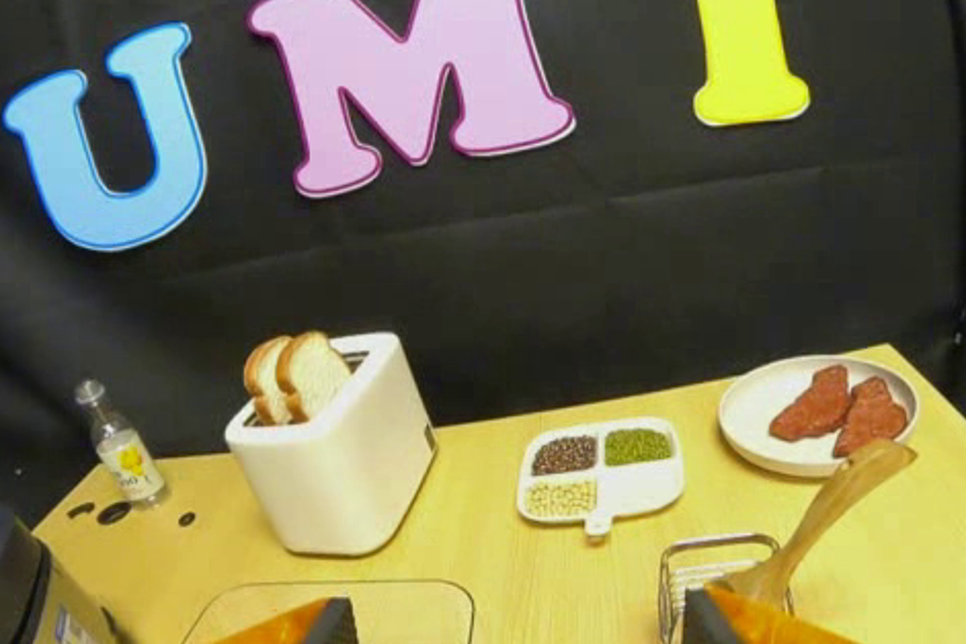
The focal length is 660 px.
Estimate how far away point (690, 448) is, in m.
0.617
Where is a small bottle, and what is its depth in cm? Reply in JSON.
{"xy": [124, 454], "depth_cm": 67.6}
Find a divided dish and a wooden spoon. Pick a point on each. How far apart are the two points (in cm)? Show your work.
Divided dish: pixel (597, 472), depth ≈ 60.0 cm
Wooden spoon: pixel (835, 507), depth ≈ 28.2 cm
Difference across the image ≈ 9.9 cm
Depth difference = 60.0 − 28.2 = 31.8 cm
Total distance = √(difference across the image² + depth difference²) = √(9.9² + 31.8²) = 33.3 cm
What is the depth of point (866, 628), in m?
0.342
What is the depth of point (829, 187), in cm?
80.9
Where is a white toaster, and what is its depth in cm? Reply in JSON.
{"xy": [333, 462], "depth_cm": 53.2}
